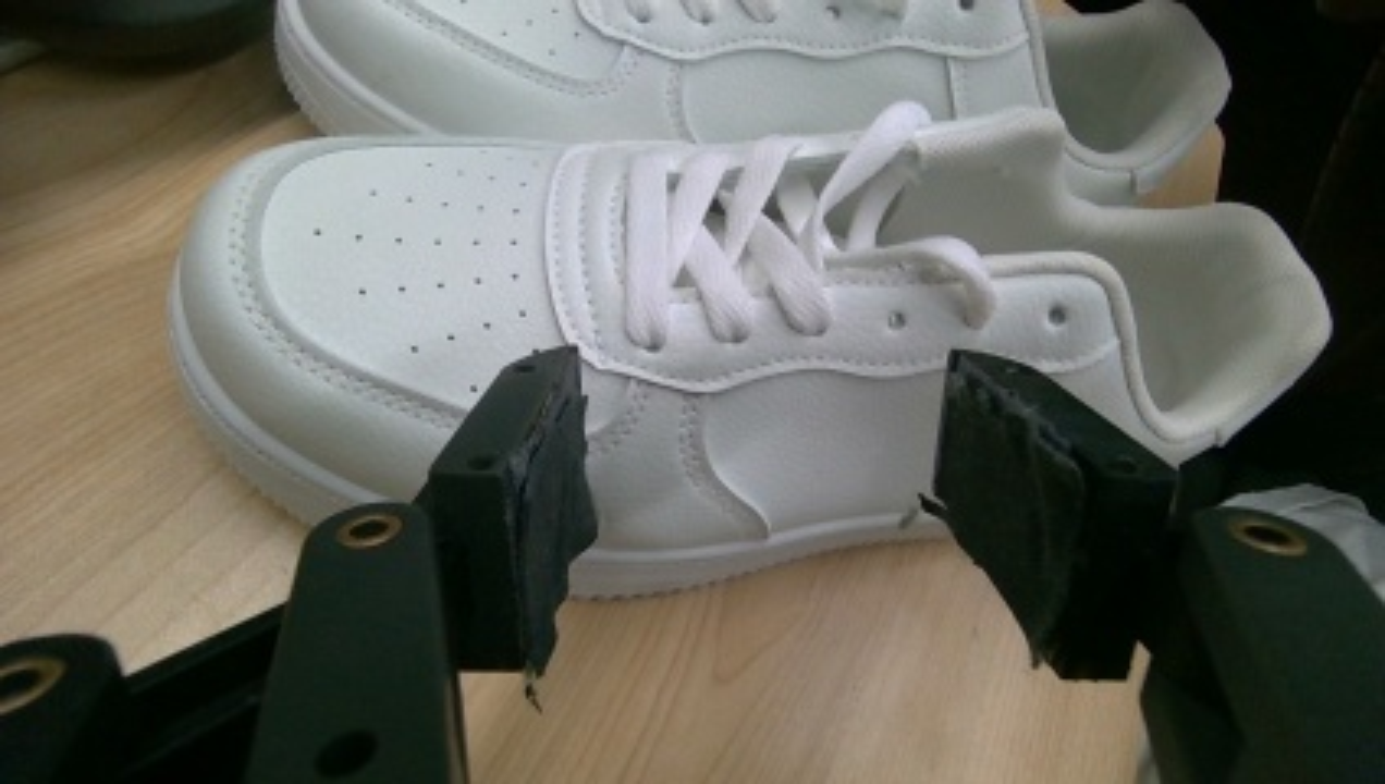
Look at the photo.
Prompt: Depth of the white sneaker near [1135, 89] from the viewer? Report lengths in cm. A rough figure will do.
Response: Depth: 22cm.

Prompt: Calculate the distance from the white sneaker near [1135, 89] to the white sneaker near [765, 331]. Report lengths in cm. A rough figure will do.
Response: Close to 17cm.

